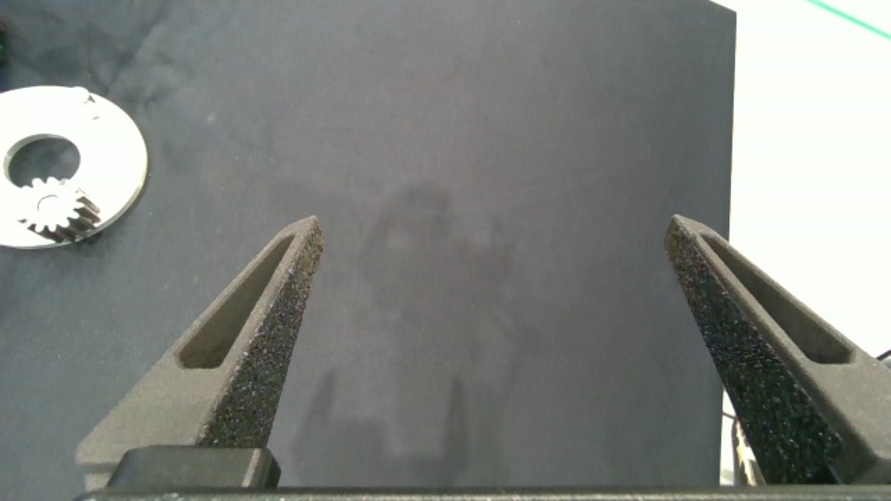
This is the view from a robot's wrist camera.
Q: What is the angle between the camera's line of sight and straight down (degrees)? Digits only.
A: 21
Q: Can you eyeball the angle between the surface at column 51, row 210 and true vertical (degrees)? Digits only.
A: 77
